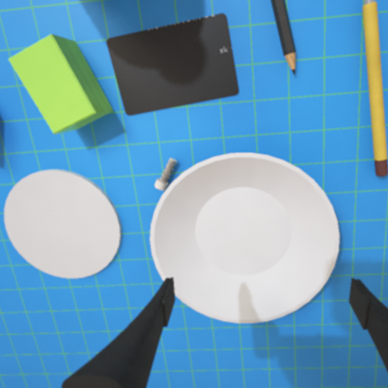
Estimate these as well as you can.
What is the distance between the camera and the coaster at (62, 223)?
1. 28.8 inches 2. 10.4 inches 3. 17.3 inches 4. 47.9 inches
2
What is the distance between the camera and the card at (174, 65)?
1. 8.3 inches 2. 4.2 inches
1
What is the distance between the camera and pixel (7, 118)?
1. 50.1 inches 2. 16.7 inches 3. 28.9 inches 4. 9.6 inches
4
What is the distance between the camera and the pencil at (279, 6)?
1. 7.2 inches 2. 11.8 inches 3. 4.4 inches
1
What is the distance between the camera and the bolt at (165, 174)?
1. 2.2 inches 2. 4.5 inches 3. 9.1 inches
3
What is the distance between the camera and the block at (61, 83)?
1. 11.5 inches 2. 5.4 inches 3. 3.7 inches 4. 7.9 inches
4
